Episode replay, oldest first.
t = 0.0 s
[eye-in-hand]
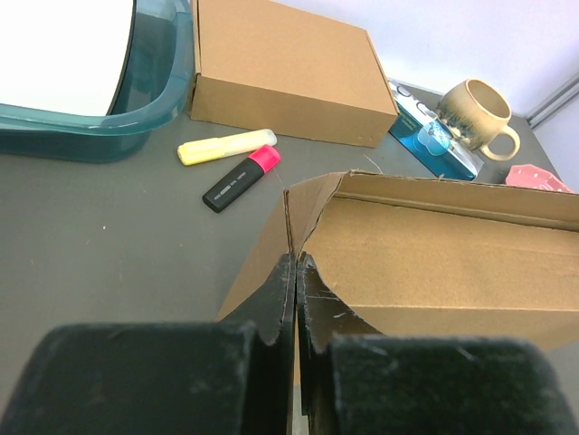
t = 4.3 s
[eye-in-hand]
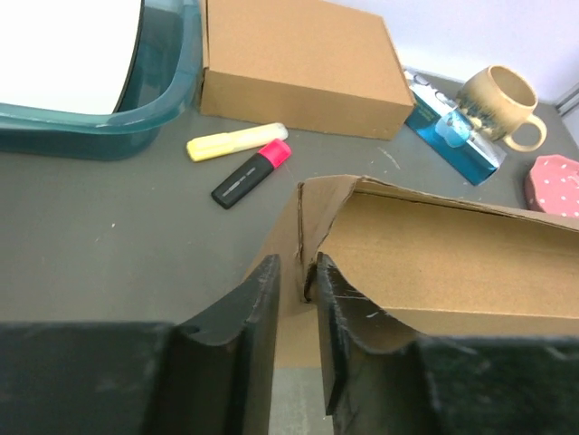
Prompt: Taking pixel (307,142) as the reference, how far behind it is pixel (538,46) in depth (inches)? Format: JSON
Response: {"result_in": 7.2}

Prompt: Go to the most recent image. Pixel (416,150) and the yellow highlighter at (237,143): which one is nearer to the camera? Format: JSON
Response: {"result": "yellow highlighter at (237,143)"}

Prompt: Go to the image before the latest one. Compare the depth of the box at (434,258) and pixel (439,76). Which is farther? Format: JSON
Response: {"result": "pixel (439,76)"}

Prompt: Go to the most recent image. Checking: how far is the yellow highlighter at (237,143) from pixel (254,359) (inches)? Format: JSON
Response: {"result_in": 12.9}

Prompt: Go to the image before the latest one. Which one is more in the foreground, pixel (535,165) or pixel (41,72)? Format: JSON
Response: {"result": "pixel (41,72)"}

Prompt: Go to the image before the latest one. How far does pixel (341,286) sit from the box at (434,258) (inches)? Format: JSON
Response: {"result_in": 2.4}

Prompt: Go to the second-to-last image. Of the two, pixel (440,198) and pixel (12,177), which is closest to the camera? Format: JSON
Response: {"result": "pixel (440,198)"}

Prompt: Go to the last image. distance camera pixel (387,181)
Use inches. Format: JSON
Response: {"result_in": 17.6}

